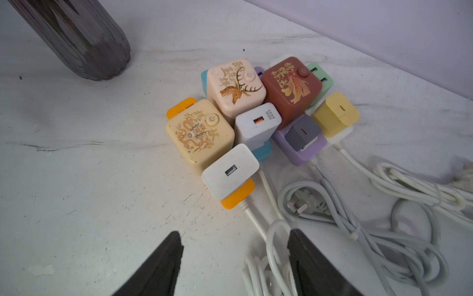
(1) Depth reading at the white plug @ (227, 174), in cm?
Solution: 16.3
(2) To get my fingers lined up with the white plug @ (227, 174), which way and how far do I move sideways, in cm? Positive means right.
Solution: -0.7
